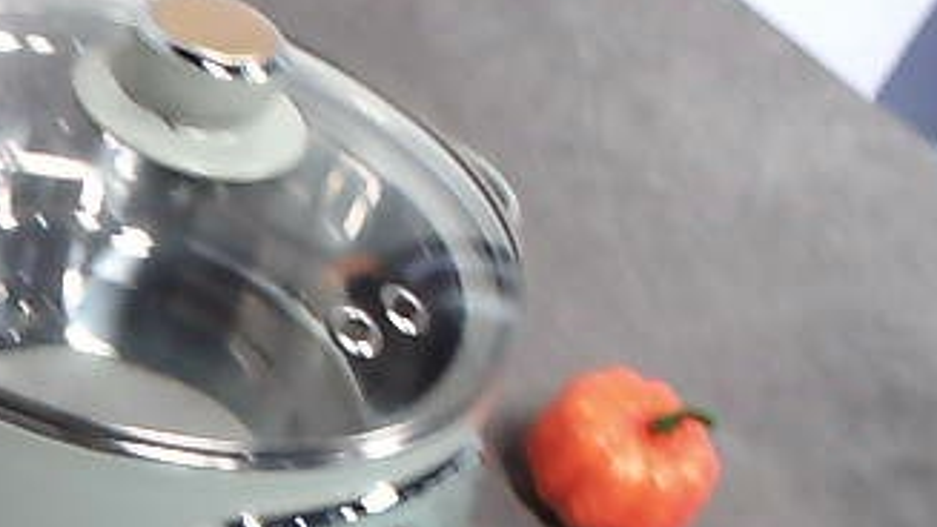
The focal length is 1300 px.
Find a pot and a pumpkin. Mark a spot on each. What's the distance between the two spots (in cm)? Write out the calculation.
Pot: at (15, 514), depth ≈ 33.7 cm
Pumpkin: at (628, 462), depth ≈ 54.4 cm
Offset in the image plane ≈ 19.0 cm
Depth offset = 54.4 - 33.7 = 20.7 cm
Distance = √(offset in the image plane² + depth offset²) = √(19.0² + 20.7²) = 28.1 cm
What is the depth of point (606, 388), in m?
0.571
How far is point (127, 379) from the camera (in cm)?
51.8
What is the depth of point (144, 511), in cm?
33.5
